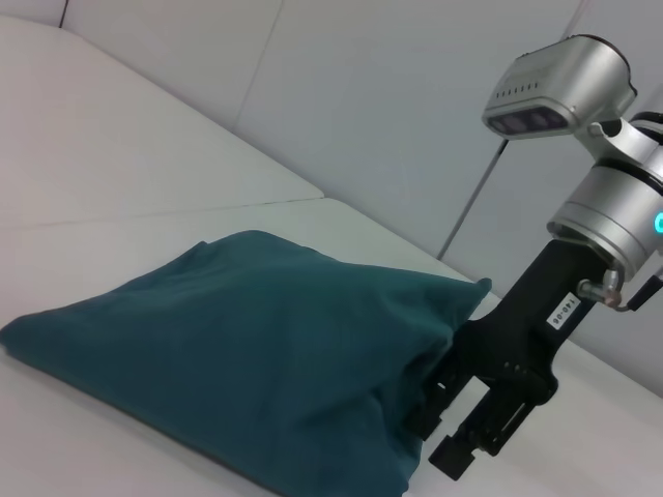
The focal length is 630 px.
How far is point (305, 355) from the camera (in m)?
0.376
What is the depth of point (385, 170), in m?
0.885
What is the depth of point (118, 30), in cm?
107.4
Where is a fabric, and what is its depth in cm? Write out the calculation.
Pixel: (280, 357)
Opposite edges: (38, 313), (421, 395)
Apparent size = sqrt((421 - 38)**2 + (395 - 313)**2) = 392 px
Physical size ~ 23.7 cm
Distance = focal length * physical size / apparent size = 630 * 23.7 / 392 = 38.1 cm
